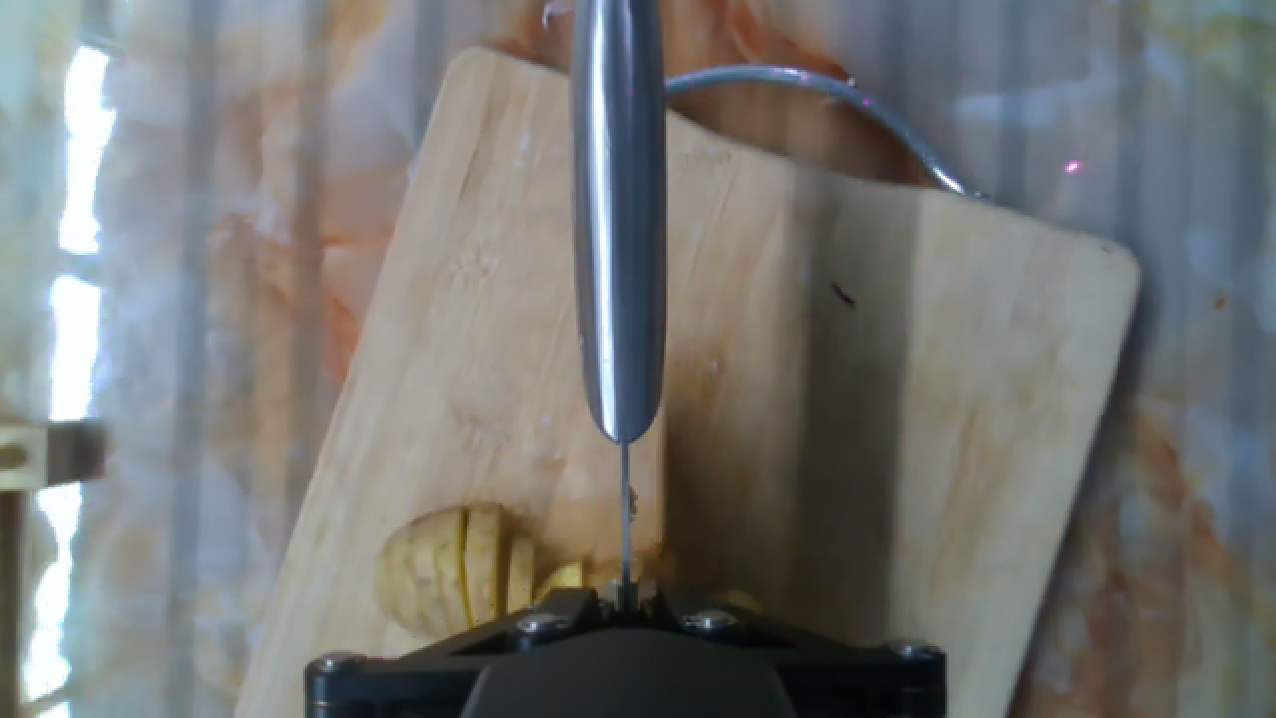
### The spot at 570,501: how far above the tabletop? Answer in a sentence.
Its height is 1.8 cm.

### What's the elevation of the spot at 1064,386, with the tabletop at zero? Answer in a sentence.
Its height is 2.0 cm.

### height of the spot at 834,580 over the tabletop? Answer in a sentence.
It's 1.8 cm up.

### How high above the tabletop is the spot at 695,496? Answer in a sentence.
Its height is 1.8 cm.

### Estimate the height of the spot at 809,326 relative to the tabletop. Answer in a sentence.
It's 1.8 cm up.

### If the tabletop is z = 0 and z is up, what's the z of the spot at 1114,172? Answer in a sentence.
Its height is 0.0 cm.

